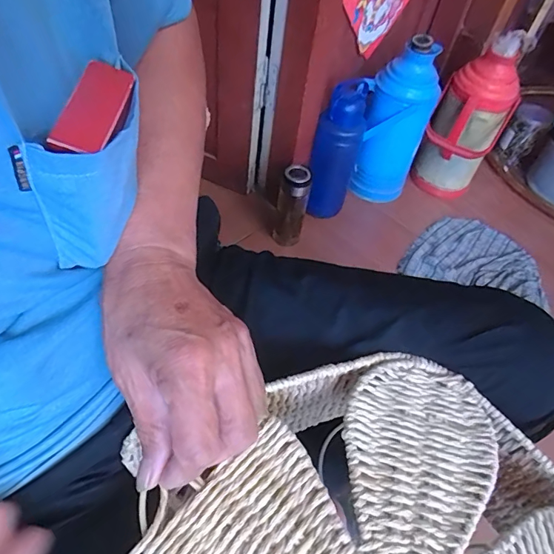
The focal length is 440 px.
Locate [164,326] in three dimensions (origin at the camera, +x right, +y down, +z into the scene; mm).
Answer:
(-62, 27, 241)

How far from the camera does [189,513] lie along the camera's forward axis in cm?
26.1

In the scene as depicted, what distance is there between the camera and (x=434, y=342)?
1.140ft

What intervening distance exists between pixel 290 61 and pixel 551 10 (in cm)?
76.1

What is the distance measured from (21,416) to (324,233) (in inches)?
33.50

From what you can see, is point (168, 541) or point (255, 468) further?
point (255, 468)

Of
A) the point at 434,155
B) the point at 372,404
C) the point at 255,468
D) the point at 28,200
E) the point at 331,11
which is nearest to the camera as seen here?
the point at 28,200

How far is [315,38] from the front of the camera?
74.9 cm

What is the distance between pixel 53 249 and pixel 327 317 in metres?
0.207

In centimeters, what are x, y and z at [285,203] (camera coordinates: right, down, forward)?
(1.9, -16.2, 96.0)

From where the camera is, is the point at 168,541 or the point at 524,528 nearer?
the point at 168,541

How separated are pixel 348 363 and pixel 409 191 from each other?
37.65 inches

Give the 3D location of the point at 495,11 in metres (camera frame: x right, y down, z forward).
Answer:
(0.516, -0.626, 1.030)

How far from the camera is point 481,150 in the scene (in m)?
1.003

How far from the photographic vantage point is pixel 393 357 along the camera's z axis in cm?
34.7

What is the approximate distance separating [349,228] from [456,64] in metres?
0.523

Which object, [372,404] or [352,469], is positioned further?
[372,404]

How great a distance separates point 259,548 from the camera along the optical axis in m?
0.256

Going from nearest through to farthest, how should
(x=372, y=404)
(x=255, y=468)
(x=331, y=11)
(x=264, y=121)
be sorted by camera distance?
1. (x=255, y=468)
2. (x=372, y=404)
3. (x=331, y=11)
4. (x=264, y=121)

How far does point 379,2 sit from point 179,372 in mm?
956

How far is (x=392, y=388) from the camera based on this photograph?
0.332 m

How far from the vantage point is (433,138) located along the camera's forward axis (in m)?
1.018

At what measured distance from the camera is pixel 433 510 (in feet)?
0.927
